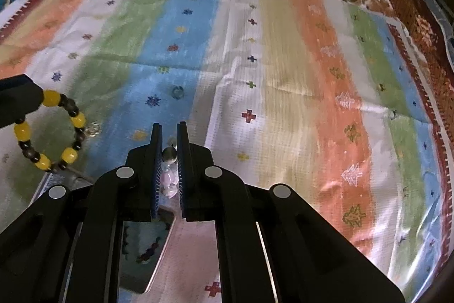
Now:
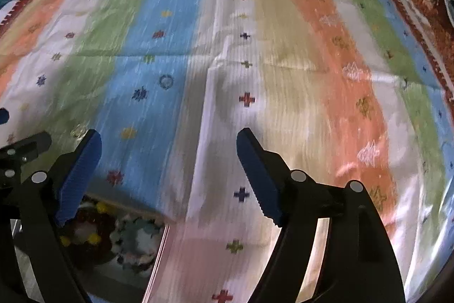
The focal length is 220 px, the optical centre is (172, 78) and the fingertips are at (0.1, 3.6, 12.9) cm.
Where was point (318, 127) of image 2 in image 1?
[308, 146]
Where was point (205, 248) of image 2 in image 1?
[200, 244]
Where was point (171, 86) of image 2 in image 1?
[182, 98]
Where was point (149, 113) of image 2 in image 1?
[160, 120]
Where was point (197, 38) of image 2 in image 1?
[208, 55]
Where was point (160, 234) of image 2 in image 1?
[169, 229]
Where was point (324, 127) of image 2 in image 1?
[314, 147]
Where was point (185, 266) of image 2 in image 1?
[181, 259]
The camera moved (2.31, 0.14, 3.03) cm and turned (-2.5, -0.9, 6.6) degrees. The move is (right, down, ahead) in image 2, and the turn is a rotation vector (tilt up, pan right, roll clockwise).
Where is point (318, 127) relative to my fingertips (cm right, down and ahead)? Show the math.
In image 1: (308, 146)
Lens distortion: too large to triangulate
Depth ≈ 22.5 cm
Right of the camera ≈ 18.2 cm
Down from the camera ≈ 6.1 cm
From the fingertips = (right, down, depth) − fingertips = (18.2, 6.1, 22.5) − (0.1, 3.6, 12.9) = (18.1, 2.5, 9.6) cm
Is that point where the fingertips would close? no
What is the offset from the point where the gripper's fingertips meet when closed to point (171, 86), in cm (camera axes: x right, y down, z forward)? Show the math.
In image 1: (182, 98)
Lens distortion: small
Without the rotation = (182, 98) rotated by (2.5, 0.9, -6.6) degrees = (187, 87)
Disparity in x = 187 − 171 = 16 px
Pixels from centre = 187 − 172 = 15 px
Depth = (focal length × move right − pixels from centre × move ahead) ÷ disparity = (220 × 2.31 − 15 × 3.03) ÷ 16 = (508.2 − 45.45) ÷ 16 = 462.75 ÷ 16 = 28.9 cm
Right of the camera = (x − centre x) × depth ÷ focal length = (171 − 172) × 28.9 ÷ 220 = -0.1 cm
Down from the camera = (y − centre y) × depth ÷ focal length = (86 − 78) × 28.9 ÷ 220 = 1.1 cm
From the fingertips = (right, down, depth) − fingertips = (-0.1, 1.1, 28.9) − (0.1, 3.6, 12.9) = (-0.2, -2.5, 16.0) cm
Is that point where the fingertips would close? no
